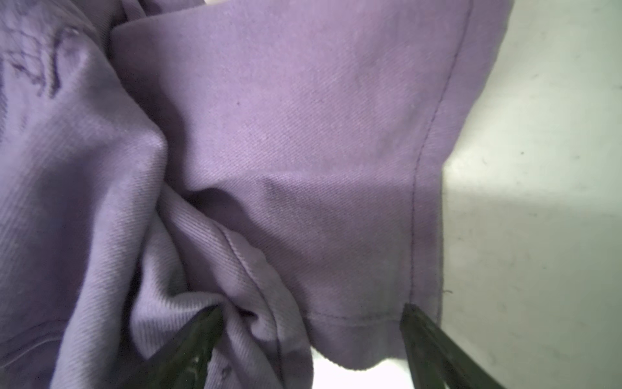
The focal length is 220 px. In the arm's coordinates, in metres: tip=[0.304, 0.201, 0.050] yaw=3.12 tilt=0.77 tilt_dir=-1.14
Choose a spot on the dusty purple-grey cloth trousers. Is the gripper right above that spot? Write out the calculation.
Dusty purple-grey cloth trousers: pixel (227, 143)
Spot straight below the gripper: (317, 311)
Error right in the picture ≈ -0.031 m
Error up in the picture ≈ 0.070 m
Picture right, in the arm's axes = (cos(yaw), sin(yaw)) = (cos(3.12), sin(3.12)) = (-1.000, 0.022)
Picture up, in the arm's axes = (-sin(yaw), cos(yaw)) = (-0.022, -1.000)
Move = error right × picture right + error up × picture up = -0.031 × (-1.000, 0.022) + 0.070 × (-0.022, -1.000) = (0.029, -0.071) m
Target = tip + move = (0.304, 0.201) + (0.029, -0.071) = (0.333, 0.130) m
Distance to move = √(0.029² + (-0.071)²) = 0.077 m
Lined up (within 0.02 m)? 0.077 ≥ 0.02, so no
